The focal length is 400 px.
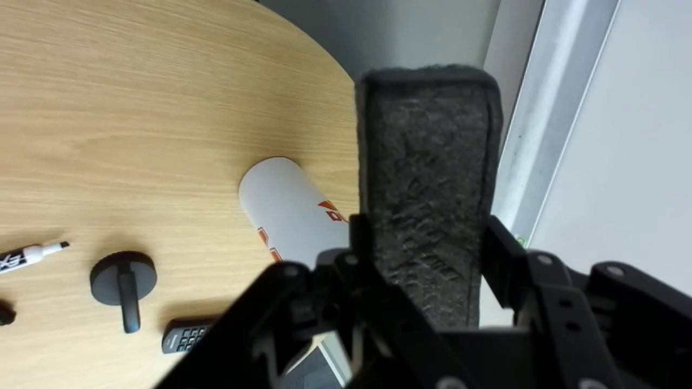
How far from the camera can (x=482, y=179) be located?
0.456 ft

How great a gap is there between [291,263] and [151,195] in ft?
1.250

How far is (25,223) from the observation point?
0.390 metres

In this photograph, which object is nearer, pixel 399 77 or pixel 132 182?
pixel 399 77

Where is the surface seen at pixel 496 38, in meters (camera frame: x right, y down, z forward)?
(0.155, -0.166, 0.417)

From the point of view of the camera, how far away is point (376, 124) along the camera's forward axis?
5.08 inches

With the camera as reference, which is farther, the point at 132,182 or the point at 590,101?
the point at 132,182

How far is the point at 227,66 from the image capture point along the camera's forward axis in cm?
41.1

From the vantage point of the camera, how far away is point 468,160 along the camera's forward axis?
0.445ft

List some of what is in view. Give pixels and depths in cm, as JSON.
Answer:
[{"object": "duster", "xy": [430, 161], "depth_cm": 13.4}]

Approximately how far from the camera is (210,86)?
412 millimetres

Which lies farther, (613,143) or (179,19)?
(179,19)

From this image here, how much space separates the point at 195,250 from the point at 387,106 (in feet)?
1.479

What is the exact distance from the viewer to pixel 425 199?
0.139 meters

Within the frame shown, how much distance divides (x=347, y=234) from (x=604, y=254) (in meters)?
0.240

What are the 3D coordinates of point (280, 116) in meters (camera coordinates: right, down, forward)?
(-0.082, -0.094, 0.474)

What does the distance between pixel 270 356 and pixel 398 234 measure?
0.214 ft

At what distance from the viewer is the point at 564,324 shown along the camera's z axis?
88 mm
